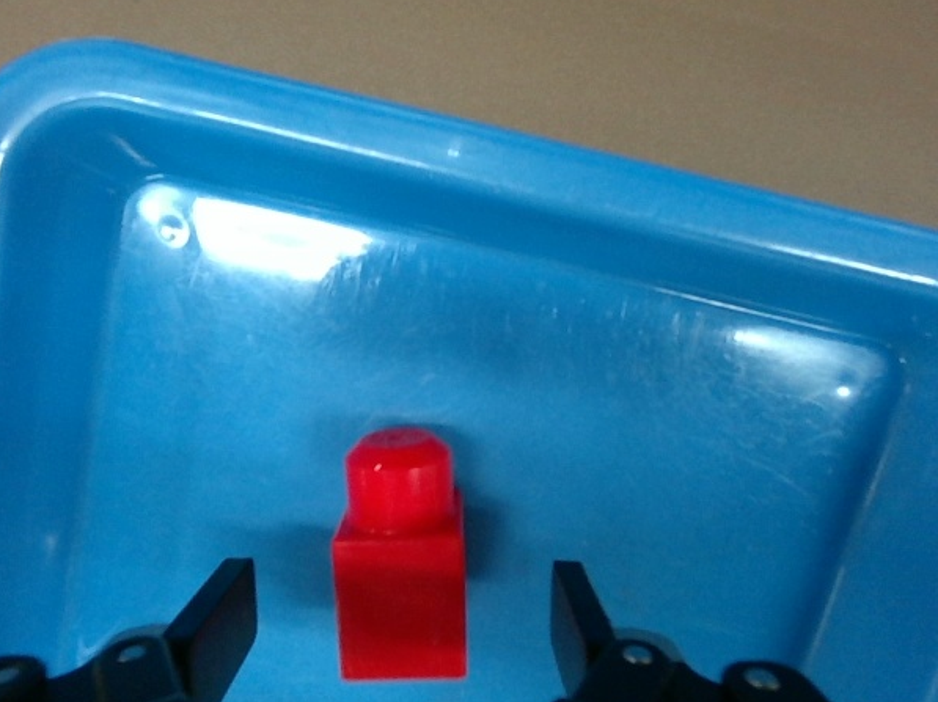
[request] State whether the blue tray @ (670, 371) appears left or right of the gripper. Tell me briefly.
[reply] The blue tray @ (670, 371)? right.
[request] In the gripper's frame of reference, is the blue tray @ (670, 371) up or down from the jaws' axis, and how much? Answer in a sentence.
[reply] Move 6.3 cm up.
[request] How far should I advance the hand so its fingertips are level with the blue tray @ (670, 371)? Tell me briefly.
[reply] Still 0.5 cm.
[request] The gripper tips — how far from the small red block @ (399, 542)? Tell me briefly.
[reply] Around 3.2 cm to the small red block @ (399, 542).
